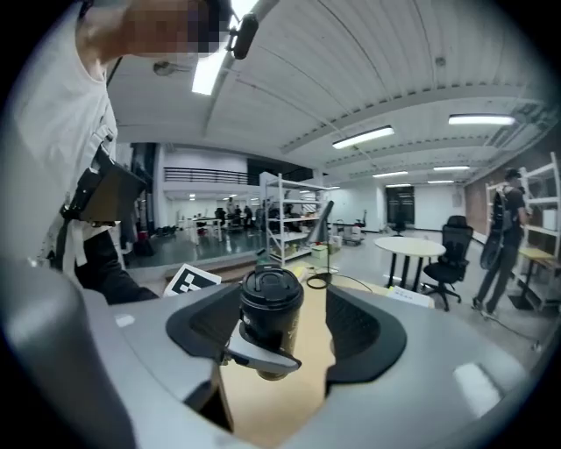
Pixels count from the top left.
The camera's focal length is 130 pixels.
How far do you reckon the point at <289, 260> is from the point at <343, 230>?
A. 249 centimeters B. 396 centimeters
A. 249 centimeters

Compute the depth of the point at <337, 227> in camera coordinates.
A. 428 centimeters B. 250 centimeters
A. 428 centimeters

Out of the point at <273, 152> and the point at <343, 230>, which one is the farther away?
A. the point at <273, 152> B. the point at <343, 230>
B. the point at <343, 230>

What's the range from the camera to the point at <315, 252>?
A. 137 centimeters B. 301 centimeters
B. 301 centimeters

